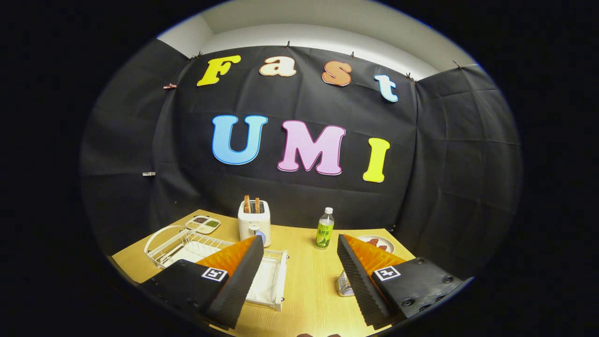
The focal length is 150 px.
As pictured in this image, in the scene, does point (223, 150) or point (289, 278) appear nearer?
point (289, 278)

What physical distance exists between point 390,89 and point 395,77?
0.648 feet

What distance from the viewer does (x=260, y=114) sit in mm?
724

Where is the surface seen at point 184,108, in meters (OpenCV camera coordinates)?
(-0.744, -0.474, 0.651)

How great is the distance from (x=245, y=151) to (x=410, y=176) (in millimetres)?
1085

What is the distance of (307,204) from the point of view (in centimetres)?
80.9

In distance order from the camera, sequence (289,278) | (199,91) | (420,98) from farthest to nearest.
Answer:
1. (420,98)
2. (199,91)
3. (289,278)

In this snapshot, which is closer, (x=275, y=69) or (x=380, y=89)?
(x=275, y=69)

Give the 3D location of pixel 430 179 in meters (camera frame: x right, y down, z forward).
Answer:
(0.823, 0.031, 0.742)

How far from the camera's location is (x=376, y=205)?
0.878m

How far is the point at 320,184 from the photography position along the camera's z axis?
806 millimetres

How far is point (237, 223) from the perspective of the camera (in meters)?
0.686

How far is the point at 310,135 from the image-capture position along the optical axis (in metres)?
0.768

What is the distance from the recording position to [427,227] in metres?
0.679

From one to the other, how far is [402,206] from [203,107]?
1.507 metres

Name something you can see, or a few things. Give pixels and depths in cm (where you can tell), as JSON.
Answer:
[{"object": "white toaster", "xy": [254, 222], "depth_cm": 48.6}, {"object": "clear bottle", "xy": [324, 228]}, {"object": "white plate", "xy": [380, 242], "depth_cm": 59.1}, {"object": "cream sectioned dish", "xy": [203, 224], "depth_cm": 56.7}, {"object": "white wire dish rack", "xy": [187, 245]}, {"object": "pale honey-toned wooden table", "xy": [309, 280], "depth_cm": 36.8}]

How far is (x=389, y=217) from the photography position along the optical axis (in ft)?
2.995

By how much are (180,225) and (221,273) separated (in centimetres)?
72.7
